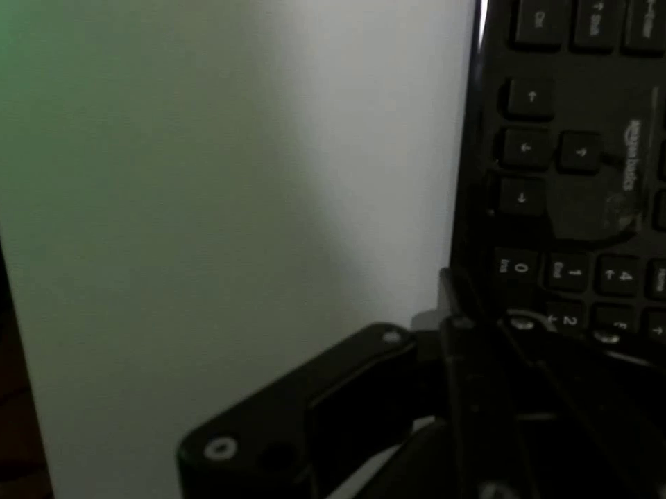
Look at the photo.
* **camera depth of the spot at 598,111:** 187 millimetres
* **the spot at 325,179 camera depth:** 209 millimetres
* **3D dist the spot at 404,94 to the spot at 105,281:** 145 millimetres
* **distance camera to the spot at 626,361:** 107 millimetres
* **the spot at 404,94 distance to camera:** 205 millimetres
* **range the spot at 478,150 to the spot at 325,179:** 62 millimetres
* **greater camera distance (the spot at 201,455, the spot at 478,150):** the spot at 478,150
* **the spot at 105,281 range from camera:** 218 millimetres
